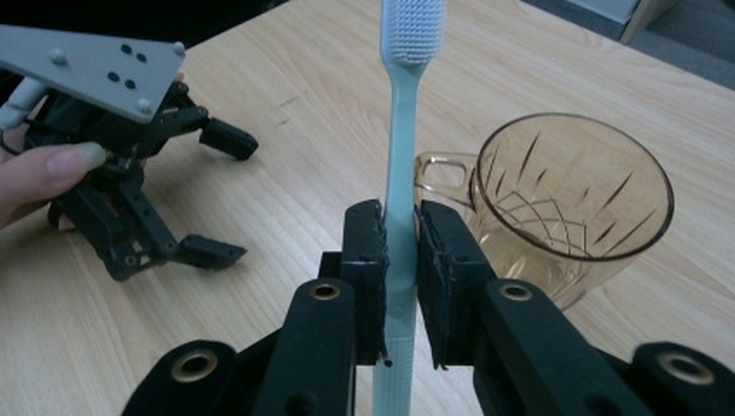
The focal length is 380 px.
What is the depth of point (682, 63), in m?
1.231
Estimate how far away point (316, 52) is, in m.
0.380
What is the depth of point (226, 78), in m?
0.365
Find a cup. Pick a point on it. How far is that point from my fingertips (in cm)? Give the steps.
Where the fingertips would meet: pixel (396, 236), depth ≈ 11.2 cm
Cup: pixel (565, 193), depth ≈ 21.2 cm
Forward = object depth − fingertip depth = 21.2 − 11.2 = 10.0 cm
Right of the fingertips ≈ 10.4 cm
Down from the fingertips ≈ -1.7 cm
Distance = √(forward² + right² + down²) = √(10.0² + 10.4² + (-1.7)²) = 14.5 cm
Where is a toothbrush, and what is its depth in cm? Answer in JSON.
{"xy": [404, 56], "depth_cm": 9.7}
